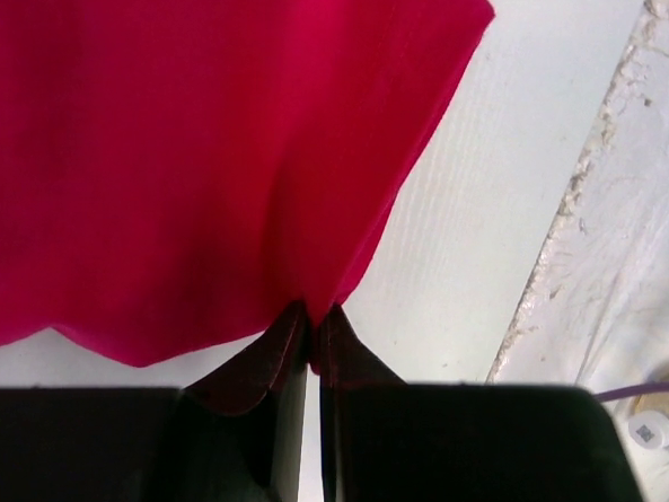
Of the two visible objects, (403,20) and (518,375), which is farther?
(518,375)

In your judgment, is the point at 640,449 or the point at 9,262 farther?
the point at 9,262

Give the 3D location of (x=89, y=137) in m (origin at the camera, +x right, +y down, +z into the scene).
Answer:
(-0.063, -0.029, 0.113)

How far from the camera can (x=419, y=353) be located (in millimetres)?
219

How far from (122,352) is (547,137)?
0.632 feet

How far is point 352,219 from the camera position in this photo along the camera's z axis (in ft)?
0.46

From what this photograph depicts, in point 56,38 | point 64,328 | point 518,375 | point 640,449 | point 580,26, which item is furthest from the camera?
point 518,375

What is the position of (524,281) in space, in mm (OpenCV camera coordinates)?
(102, 17, 237)

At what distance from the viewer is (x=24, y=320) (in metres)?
0.12

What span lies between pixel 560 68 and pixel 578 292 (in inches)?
5.72

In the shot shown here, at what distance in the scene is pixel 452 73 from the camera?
14.3 cm

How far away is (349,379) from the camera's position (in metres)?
0.08

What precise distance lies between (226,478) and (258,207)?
97mm

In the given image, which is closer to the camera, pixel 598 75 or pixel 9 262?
pixel 9 262

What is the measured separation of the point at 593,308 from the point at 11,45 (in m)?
0.32

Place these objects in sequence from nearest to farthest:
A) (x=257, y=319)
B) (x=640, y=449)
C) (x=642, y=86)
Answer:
(x=640, y=449) → (x=257, y=319) → (x=642, y=86)

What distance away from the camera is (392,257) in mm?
182

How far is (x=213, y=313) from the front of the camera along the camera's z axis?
5.83 inches

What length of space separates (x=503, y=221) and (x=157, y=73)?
0.16 m

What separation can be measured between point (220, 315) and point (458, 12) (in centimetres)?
12.3

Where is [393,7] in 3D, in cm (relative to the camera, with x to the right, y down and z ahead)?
(1.7, -7.1, 13.0)

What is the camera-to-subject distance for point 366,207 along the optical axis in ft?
0.47

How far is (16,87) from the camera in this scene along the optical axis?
0.331ft
